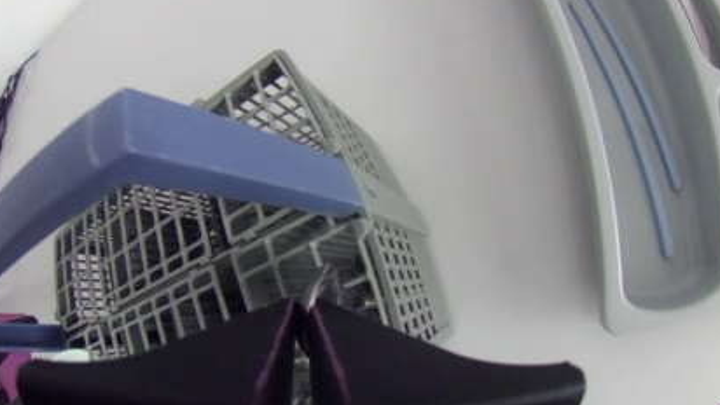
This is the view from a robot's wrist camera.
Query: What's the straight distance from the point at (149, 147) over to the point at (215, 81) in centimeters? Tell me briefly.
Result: 30.8 centimetres or so.
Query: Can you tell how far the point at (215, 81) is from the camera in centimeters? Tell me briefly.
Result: Close to 34.2 centimetres.
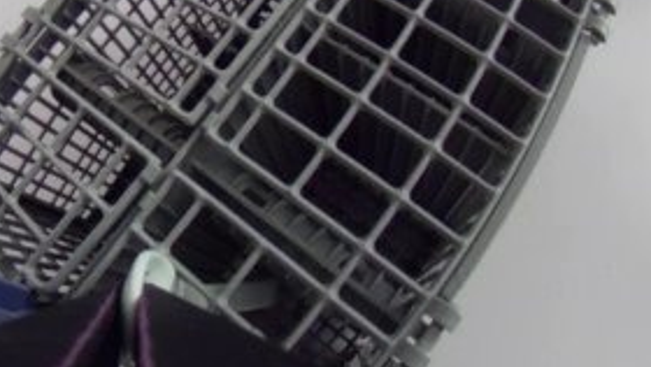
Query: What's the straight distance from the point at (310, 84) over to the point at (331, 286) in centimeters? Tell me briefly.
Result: 5.2 centimetres or so.
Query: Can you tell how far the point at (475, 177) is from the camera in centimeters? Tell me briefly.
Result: Close to 12.3 centimetres.
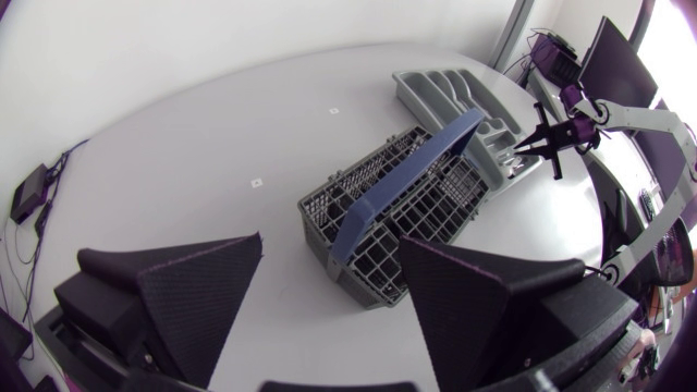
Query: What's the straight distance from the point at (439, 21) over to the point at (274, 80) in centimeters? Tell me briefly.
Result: 70.9 centimetres or so.
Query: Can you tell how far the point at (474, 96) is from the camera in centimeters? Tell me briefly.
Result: Close to 61.8 centimetres.
